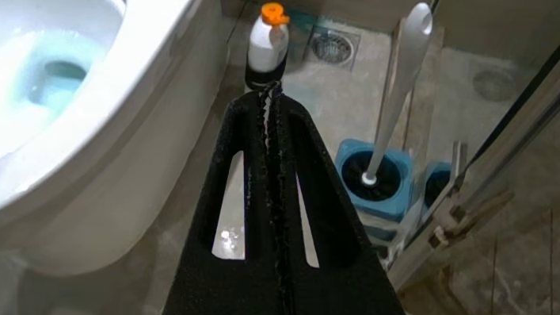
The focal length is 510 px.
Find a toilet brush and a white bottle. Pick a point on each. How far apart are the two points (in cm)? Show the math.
Toilet brush: pixel (375, 167), depth ≈ 66.6 cm
White bottle: pixel (269, 32), depth ≈ 73.5 cm
Difference in the image plane ≈ 22.9 cm
Depth difference = 73.5 - 66.6 = 6.9 cm
Straight-line distance = √(difference in the image plane² + depth difference²) = √(22.9² + 6.9²) = 23.9 cm
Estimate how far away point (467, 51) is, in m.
1.010
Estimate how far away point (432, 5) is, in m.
0.940
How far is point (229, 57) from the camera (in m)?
1.029
